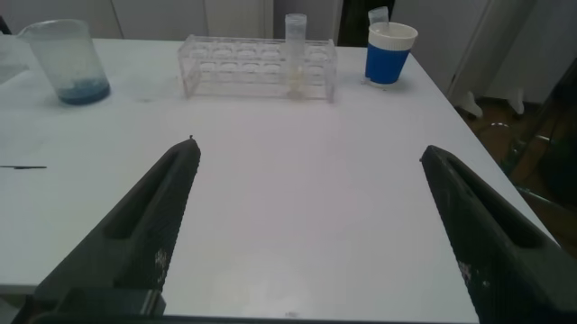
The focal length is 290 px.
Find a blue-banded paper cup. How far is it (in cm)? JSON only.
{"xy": [391, 41], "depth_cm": 45.5}
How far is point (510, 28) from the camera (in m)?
1.531
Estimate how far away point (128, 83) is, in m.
0.503
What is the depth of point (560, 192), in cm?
128.1
